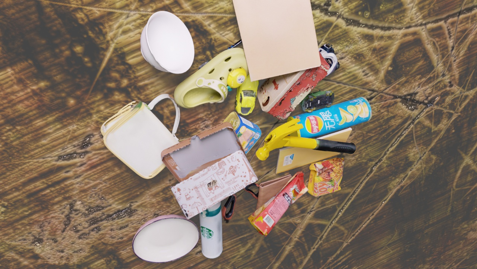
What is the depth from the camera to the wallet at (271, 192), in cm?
102.4
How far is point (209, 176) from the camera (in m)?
0.712
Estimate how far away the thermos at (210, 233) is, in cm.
100.2
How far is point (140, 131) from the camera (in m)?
0.750
